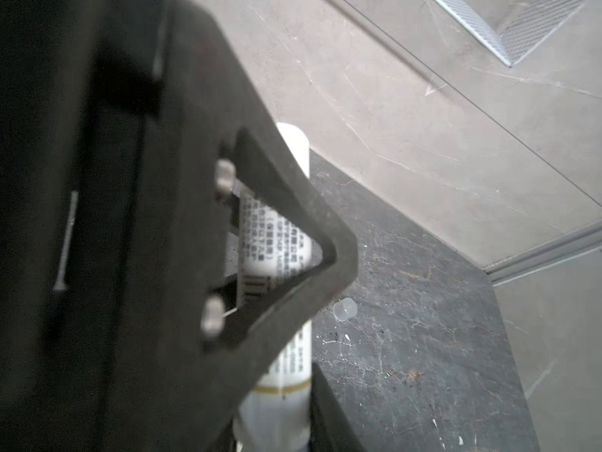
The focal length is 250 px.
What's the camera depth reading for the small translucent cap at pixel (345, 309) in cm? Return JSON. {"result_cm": 36.3}
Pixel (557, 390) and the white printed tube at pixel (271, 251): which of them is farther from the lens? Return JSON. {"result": "pixel (557, 390)"}
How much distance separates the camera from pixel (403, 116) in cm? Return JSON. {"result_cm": 52.1}
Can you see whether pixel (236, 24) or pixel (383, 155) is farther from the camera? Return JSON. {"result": "pixel (383, 155)"}
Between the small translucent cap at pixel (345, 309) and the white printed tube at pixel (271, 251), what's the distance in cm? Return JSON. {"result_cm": 31.3}
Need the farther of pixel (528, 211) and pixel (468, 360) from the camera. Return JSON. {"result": "pixel (528, 211)"}
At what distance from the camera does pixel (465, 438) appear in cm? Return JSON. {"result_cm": 39.0}
